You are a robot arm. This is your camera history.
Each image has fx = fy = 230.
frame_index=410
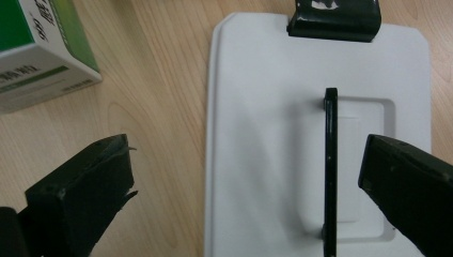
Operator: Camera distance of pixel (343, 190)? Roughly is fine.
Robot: ~18 cm.
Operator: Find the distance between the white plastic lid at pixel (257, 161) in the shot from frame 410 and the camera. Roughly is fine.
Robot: ~17 cm.
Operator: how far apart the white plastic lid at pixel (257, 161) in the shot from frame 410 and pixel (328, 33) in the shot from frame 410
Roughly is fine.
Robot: ~11 cm.
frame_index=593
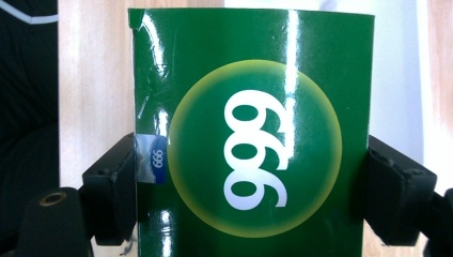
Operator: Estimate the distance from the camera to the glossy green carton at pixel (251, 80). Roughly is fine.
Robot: ~8 cm.
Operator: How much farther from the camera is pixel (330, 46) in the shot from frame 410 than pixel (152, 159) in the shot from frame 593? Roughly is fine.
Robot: 10 cm.
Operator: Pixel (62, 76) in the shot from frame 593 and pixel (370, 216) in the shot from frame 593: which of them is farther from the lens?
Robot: Pixel (62, 76) in the shot from frame 593.
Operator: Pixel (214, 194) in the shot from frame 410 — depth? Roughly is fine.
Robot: ~16 cm.
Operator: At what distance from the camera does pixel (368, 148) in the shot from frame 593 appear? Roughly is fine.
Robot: ~8 cm.
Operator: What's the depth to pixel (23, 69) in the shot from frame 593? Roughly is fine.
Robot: ~36 cm.
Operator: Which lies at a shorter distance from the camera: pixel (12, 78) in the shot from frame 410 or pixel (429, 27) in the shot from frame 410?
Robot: Pixel (12, 78) in the shot from frame 410.
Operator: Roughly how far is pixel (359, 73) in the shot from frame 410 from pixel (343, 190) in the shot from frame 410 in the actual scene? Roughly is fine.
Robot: ~9 cm.
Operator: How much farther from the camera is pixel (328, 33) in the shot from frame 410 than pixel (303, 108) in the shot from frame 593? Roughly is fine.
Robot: 9 cm.
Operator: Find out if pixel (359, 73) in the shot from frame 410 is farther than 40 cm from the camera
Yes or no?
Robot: No.
